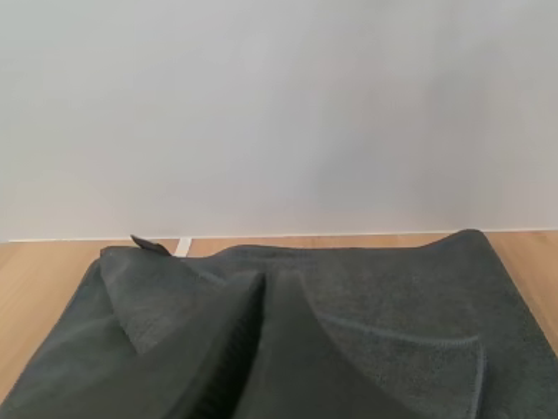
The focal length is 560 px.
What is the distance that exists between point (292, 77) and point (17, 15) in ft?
0.749

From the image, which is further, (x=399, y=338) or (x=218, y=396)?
(x=399, y=338)

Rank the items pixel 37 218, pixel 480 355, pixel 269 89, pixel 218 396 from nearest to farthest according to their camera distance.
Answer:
pixel 218 396
pixel 480 355
pixel 269 89
pixel 37 218

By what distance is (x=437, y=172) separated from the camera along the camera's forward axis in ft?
1.629

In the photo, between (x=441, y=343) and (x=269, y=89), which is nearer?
(x=441, y=343)

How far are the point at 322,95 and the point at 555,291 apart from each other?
25.0cm

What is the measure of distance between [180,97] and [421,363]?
0.288 meters

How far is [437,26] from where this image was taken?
429 mm

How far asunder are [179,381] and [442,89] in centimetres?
42.9

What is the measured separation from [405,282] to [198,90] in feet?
0.779

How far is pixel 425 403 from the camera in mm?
352

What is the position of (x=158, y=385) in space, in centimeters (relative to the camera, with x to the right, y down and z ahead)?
(-1.5, 2.2, 7.4)

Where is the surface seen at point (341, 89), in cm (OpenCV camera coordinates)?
(5.3, -10.2, 46.4)

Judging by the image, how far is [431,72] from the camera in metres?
0.449

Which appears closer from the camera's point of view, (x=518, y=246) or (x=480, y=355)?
(x=480, y=355)

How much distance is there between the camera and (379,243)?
1.702ft

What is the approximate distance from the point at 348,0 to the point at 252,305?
37.3cm

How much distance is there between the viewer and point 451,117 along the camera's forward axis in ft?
1.536

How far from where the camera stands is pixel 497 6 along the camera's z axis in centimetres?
41.7

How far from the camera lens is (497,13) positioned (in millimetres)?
419

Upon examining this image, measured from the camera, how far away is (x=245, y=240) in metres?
0.542

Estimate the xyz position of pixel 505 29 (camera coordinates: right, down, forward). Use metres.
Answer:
(0.184, -0.146, 0.425)

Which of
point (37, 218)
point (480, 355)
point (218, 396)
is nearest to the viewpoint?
point (218, 396)
